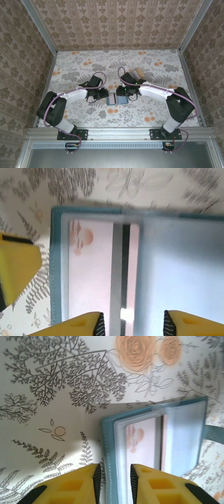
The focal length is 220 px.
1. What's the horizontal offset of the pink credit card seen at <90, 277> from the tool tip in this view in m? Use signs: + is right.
-0.031
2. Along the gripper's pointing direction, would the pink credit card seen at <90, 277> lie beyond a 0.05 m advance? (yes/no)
Yes
